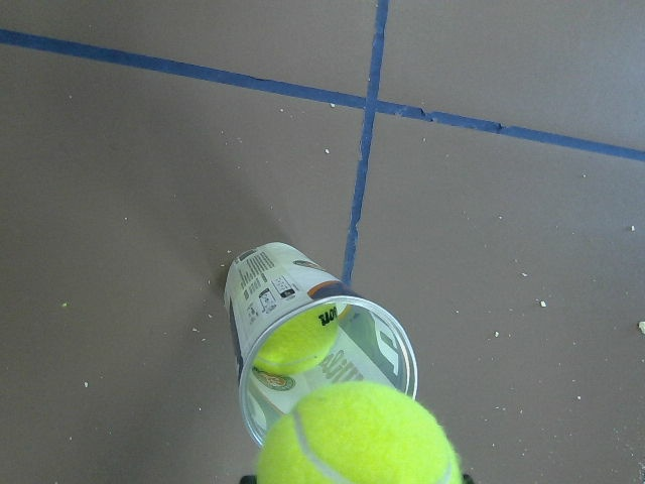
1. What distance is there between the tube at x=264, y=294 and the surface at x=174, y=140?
189 mm
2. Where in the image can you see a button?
not in the image
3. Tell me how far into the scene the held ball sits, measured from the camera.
147 mm
